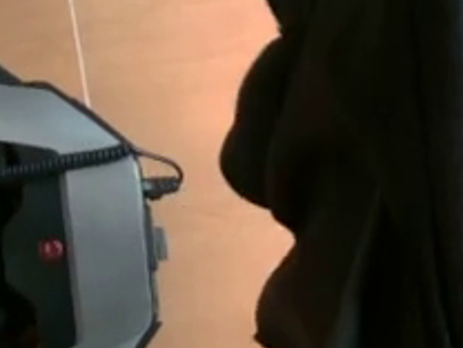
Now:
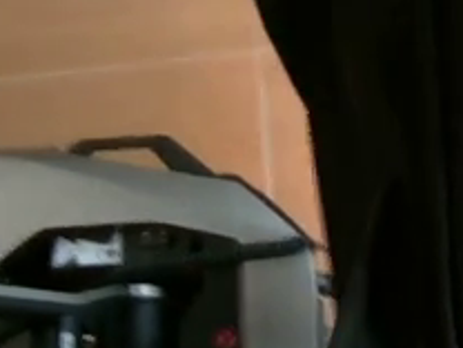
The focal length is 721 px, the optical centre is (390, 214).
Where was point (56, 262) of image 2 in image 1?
out of view
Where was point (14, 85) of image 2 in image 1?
out of view
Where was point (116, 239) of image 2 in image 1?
out of view
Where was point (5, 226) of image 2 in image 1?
out of view
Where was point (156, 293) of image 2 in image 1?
out of view
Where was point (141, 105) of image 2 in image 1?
out of view
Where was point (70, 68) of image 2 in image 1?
out of view
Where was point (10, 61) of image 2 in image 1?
out of view
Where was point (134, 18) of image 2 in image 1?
out of view
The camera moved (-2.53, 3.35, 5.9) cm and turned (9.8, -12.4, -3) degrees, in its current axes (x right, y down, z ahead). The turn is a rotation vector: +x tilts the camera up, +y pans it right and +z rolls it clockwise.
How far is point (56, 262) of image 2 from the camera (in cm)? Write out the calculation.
In image 1: out of view, so can't triangulate
Estimated depth ~ 99.9 cm
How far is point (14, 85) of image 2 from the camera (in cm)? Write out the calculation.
In image 1: out of view, so can't triangulate
Estimated depth ~ 128.7 cm
